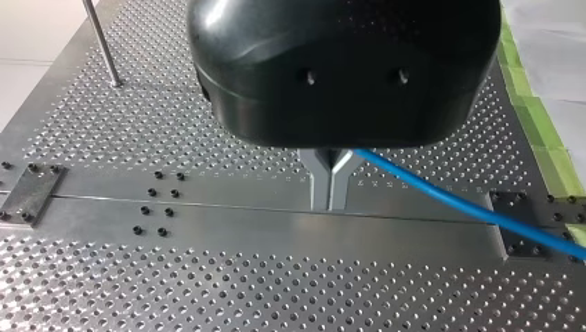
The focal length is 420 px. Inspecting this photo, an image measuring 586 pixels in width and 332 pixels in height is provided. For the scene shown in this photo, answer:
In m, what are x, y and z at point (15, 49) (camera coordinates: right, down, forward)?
(-1.192, -0.550, 1.774)

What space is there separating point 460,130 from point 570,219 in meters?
0.192

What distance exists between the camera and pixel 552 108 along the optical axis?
68.7 cm

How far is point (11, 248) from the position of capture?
0.500 m

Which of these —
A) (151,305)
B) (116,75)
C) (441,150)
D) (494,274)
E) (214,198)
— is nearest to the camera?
(151,305)

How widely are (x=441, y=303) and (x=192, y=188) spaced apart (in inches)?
13.31

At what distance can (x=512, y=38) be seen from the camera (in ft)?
2.712

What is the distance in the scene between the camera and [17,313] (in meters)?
0.445

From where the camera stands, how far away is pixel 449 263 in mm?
498

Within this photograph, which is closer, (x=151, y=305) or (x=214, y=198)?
(x=151, y=305)

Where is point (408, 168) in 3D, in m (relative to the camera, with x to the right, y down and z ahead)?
(0.157, -0.016, 0.596)

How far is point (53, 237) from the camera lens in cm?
50.9

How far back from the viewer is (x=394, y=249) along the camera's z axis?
0.509m

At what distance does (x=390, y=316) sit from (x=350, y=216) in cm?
13.5

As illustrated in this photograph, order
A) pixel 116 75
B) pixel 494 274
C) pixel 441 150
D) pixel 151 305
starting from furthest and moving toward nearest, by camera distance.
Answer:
1. pixel 116 75
2. pixel 441 150
3. pixel 494 274
4. pixel 151 305

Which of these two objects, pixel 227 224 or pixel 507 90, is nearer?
pixel 227 224

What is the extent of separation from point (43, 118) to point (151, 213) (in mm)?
270

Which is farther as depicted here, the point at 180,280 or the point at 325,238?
the point at 325,238

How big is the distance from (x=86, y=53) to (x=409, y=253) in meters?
0.656

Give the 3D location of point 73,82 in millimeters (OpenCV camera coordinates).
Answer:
(-373, -161, 703)

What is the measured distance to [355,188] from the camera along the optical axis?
1.867 feet

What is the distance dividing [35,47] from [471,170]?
6.120ft

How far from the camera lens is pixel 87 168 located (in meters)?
0.582
